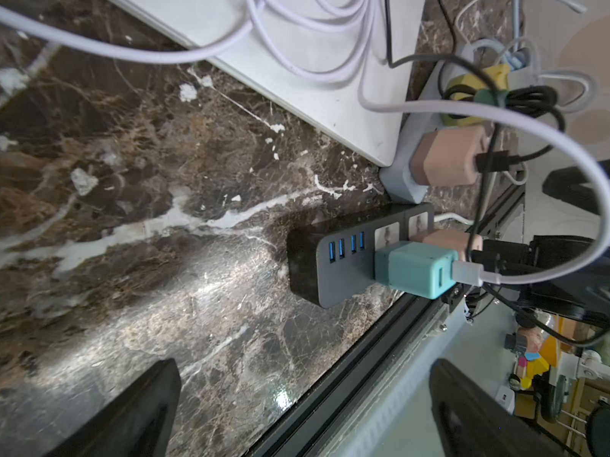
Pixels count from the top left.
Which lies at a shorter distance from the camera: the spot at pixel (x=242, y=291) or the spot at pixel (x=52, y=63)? The spot at pixel (x=52, y=63)
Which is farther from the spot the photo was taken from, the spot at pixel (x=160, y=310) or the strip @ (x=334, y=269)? The strip @ (x=334, y=269)
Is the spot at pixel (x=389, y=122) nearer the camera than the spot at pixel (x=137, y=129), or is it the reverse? The spot at pixel (x=137, y=129)
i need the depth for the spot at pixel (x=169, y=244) About 0.135 meters
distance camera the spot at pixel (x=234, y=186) About 0.154 meters
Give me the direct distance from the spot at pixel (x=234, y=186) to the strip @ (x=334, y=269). About 0.082 meters
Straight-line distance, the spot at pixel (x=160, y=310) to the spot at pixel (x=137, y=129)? About 0.086 meters
